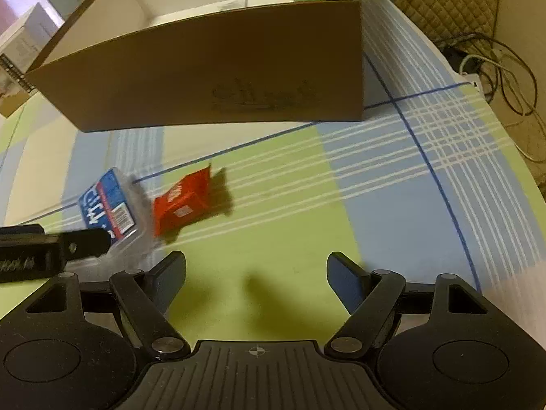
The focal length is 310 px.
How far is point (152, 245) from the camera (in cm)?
24.4
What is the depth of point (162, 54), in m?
0.21
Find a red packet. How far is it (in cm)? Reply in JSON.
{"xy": [183, 202], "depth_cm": 22.6}
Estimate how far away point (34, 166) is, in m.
0.36
